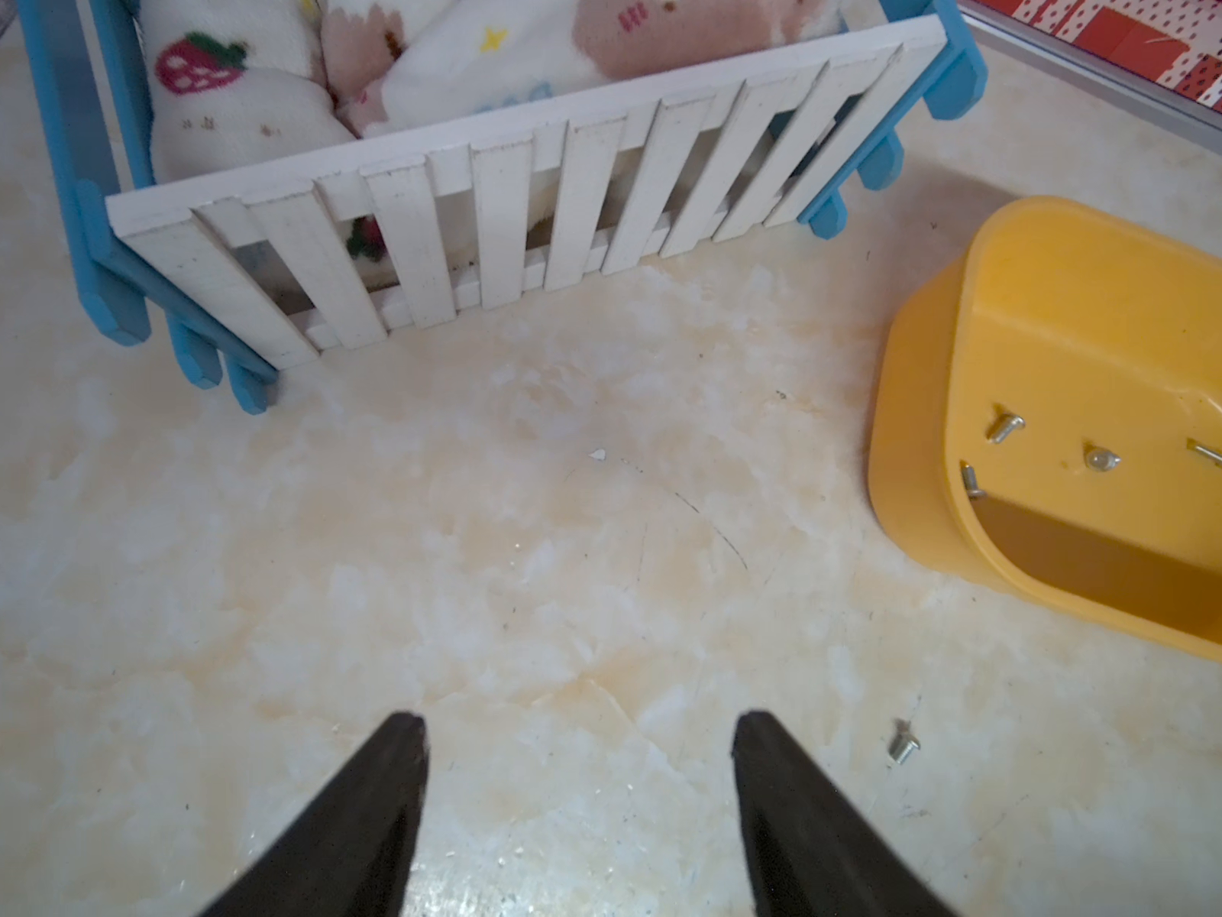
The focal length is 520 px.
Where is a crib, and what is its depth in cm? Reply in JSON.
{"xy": [156, 240], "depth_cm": 13.9}
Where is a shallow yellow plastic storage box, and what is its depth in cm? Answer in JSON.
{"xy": [1094, 345], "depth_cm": 28.4}
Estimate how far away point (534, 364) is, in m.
0.246
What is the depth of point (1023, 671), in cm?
25.5
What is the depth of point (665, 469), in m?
0.247
